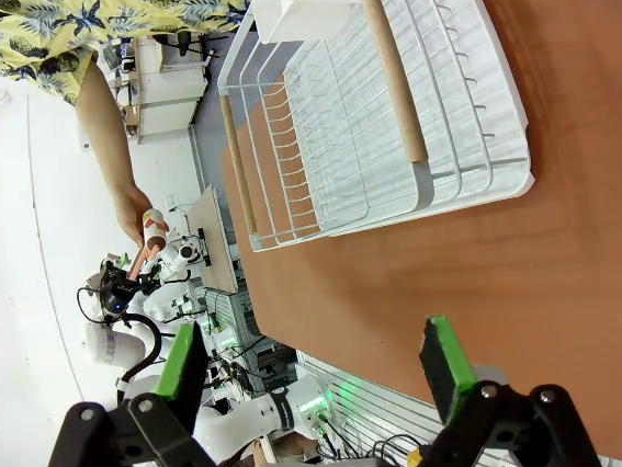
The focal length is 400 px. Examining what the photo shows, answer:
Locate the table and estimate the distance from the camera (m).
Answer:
[583, 237], 0.282 m

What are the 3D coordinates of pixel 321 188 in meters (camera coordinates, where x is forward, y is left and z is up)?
(0.666, -0.018, 0.077)

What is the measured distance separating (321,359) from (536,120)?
2.206ft

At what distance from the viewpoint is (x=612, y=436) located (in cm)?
26.0

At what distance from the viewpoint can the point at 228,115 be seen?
64.1cm

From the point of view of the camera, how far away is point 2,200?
4.001m

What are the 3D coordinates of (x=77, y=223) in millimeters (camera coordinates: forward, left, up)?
(4468, 2980, 133)

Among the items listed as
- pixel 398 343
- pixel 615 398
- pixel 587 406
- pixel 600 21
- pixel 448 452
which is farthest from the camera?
pixel 398 343

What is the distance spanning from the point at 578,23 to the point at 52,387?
5.540 meters

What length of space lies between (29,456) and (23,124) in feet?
14.417

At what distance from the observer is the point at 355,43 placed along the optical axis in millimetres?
501

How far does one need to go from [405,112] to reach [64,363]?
5289 millimetres

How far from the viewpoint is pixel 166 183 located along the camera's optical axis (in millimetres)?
5116

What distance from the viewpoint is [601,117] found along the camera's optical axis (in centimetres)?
24.3

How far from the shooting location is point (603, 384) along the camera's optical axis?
272 millimetres

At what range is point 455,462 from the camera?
8.9cm

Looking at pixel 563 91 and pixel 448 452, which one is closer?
pixel 448 452

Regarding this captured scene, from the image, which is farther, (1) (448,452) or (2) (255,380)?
(2) (255,380)
